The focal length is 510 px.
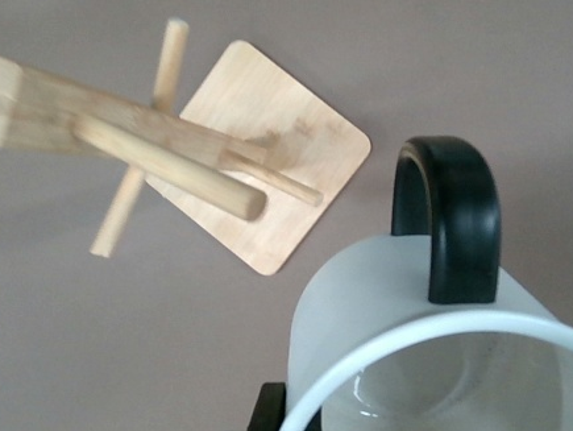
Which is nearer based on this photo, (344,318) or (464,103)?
(344,318)

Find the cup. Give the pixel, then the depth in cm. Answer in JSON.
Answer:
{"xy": [476, 365], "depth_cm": 19.5}

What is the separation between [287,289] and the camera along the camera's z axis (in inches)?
19.10

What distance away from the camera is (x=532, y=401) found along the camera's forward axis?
0.172 m

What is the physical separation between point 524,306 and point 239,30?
0.424 meters

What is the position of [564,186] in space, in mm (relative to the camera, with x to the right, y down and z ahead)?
(245, -26, 435)

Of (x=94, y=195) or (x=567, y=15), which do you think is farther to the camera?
(x=94, y=195)

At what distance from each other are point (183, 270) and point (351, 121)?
0.704 ft

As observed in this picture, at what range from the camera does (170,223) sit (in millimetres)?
504

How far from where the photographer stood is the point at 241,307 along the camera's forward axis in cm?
49.5

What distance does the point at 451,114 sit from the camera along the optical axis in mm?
450

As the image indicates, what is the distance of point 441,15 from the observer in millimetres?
448

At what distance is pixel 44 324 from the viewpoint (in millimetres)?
535

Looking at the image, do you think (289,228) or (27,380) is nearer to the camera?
(289,228)

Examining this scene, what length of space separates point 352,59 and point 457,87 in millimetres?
97

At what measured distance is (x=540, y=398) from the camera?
0.554ft

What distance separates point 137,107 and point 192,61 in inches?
11.33

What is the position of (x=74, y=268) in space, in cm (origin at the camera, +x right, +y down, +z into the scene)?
(-21.3, 5.4, 52.6)
